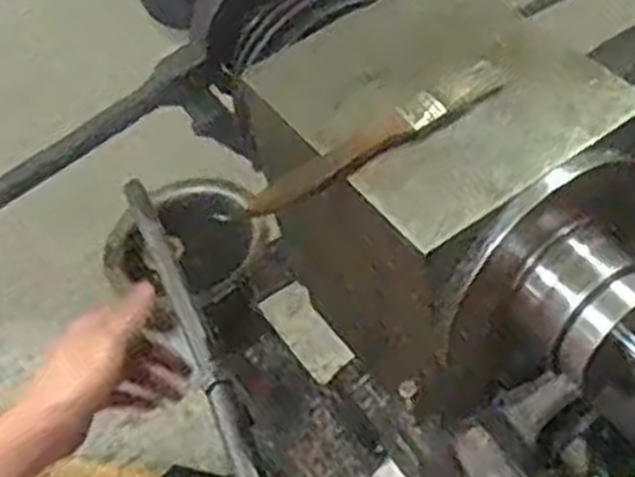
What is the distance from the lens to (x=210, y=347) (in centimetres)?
76.7

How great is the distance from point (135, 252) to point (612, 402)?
40.4cm

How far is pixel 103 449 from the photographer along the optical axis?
156.1cm

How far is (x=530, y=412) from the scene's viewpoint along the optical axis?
575mm

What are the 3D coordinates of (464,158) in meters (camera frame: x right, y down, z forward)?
(0.075, -0.040, 0.456)

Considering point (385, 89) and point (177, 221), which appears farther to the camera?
point (177, 221)

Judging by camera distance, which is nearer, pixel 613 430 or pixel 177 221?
pixel 613 430

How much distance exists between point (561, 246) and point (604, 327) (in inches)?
1.81

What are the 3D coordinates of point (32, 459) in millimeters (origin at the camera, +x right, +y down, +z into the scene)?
(-167, 128, 568)

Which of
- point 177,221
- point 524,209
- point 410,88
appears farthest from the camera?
point 177,221

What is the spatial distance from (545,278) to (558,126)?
0.260ft

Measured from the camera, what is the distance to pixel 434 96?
47.9cm

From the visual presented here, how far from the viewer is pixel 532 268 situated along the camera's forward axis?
0.461m

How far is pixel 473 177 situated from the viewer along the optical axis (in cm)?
44.6

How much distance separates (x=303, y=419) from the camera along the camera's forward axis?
720mm

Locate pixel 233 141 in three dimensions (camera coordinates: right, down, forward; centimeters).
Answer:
(-5.8, -6.9, 63.8)

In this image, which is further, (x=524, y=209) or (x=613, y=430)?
(x=613, y=430)

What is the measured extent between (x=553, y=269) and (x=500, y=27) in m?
0.147

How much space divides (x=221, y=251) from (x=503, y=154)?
0.406 meters

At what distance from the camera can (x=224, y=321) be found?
769 mm

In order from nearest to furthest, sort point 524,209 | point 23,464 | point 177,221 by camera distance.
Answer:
point 524,209 → point 23,464 → point 177,221

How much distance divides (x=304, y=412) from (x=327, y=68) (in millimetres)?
311

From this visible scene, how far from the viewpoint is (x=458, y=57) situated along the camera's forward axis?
0.496 meters
